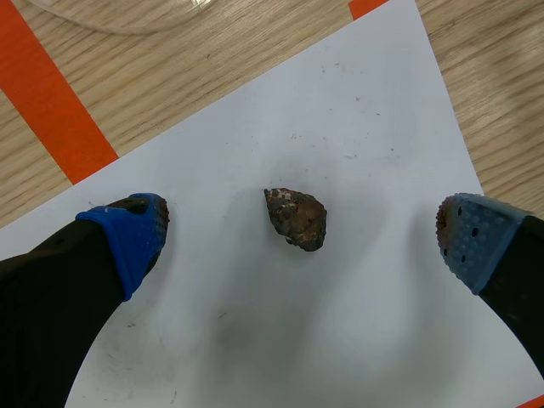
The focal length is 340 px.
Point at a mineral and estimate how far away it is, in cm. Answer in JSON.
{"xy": [295, 218], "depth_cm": 10.8}
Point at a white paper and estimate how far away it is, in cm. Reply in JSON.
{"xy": [357, 119], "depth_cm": 12.5}
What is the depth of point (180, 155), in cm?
12.3
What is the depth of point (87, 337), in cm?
7.8
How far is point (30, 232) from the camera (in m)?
0.125
